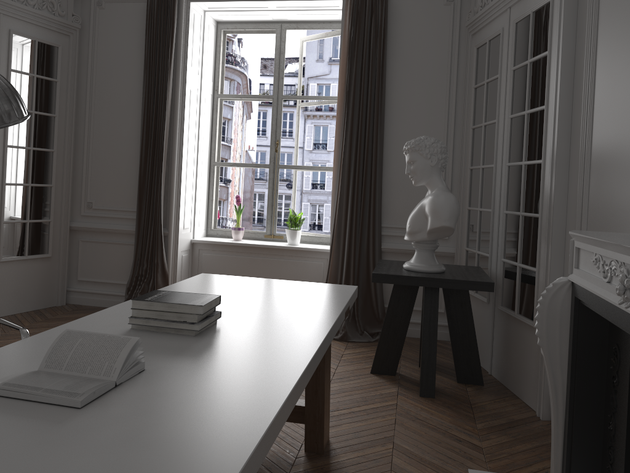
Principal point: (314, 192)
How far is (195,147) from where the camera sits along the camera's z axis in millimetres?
5545

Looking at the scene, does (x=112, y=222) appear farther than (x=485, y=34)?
Yes

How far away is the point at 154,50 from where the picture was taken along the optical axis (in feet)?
17.1

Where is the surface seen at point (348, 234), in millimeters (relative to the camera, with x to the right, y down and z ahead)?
(298, 373, 4835)

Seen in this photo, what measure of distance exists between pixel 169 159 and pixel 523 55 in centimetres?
329

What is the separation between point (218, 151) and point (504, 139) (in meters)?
3.24

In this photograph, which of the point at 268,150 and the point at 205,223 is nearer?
the point at 205,223

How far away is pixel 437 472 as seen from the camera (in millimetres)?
2489

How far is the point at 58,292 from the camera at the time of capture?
5.29m

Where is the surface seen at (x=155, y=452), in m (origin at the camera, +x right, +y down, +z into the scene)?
(-0.30, 0.49, 1.03)

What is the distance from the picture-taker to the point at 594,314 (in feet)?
7.14

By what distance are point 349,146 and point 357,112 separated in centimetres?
32

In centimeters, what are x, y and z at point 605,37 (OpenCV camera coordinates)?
(152, -81, 286)

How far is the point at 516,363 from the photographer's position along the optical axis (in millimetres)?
3532

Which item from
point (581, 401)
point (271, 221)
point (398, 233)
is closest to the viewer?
point (581, 401)

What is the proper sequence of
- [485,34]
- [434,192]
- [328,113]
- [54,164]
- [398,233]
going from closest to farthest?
[434,192], [485,34], [398,233], [54,164], [328,113]

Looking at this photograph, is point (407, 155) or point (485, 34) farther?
point (485, 34)

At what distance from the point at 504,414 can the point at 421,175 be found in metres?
1.54

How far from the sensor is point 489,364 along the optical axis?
3.91m

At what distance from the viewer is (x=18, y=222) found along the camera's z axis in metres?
4.88

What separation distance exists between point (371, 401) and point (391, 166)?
2210mm

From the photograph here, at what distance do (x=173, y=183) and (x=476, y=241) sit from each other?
2820 millimetres

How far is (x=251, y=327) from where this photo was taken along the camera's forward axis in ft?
6.48
